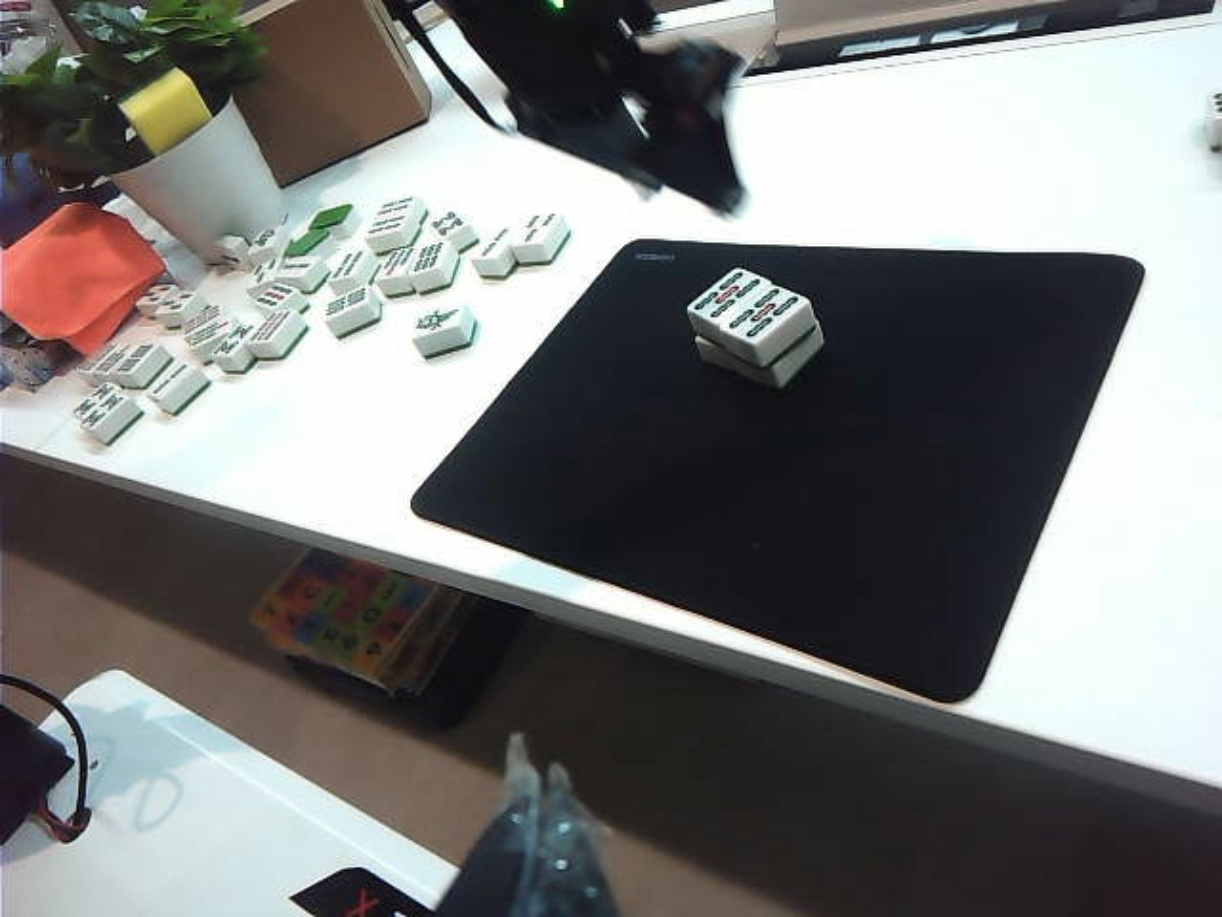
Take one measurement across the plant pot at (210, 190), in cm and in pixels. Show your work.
Real size ≈ 13.0 cm
Opposite edges: (161, 221), (262, 155)
Size in the image = √((262 - 161)² + (221 - 155)²) = 121 px
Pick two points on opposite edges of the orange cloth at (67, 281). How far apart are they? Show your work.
Real size ≈ 16.2 cm
Opposite edges: (29, 330), (118, 218)
Size in the image = √((118 - 29)² + (330 - 218)²) = 143 px
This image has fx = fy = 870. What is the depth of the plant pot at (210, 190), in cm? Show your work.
Distance from the camera = focal length · real size / size in the image = 870 · 13.0 / 121 = 93.5 cm
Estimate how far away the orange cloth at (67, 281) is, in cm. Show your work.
Distance from the camera = focal length · real size / size in the image = 870 · 16.2 / 143 = 98.6 cm
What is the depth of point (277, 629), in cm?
134.5
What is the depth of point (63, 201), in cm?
104.4
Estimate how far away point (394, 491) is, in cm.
58.7
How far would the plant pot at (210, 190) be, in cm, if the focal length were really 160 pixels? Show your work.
Distance from the camera = focal length · real size / size in the image = 160 · 13.0 / 121 = 17.2 cm
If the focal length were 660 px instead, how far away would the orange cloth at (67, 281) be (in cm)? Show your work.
Distance from the camera = focal length · real size / size in the image = 660 · 16.2 / 143 = 74.8 cm
